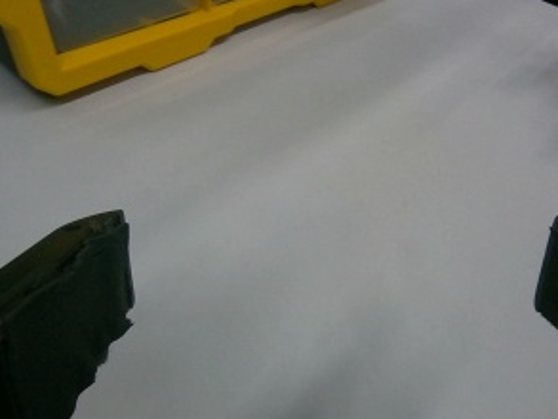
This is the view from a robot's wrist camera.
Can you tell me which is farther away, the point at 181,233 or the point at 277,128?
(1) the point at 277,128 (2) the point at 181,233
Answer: 1
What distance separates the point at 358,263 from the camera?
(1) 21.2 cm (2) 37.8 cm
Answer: 1
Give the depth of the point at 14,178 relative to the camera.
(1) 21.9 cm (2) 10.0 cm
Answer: 1
